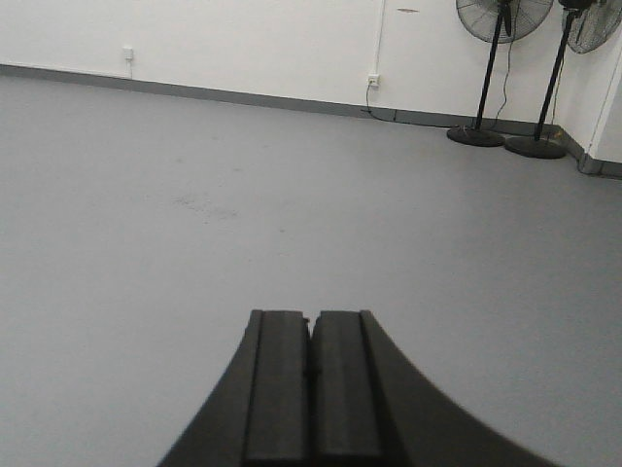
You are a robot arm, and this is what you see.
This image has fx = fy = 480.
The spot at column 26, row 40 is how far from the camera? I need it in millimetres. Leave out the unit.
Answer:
4058
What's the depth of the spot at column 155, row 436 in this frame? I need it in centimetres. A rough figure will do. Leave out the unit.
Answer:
112
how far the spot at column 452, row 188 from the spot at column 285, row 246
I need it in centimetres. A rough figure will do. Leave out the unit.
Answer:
110
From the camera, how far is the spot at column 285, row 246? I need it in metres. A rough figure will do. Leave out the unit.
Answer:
1.93
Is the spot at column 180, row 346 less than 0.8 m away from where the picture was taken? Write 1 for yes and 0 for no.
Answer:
0
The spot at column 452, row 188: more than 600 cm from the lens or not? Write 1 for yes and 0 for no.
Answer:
0
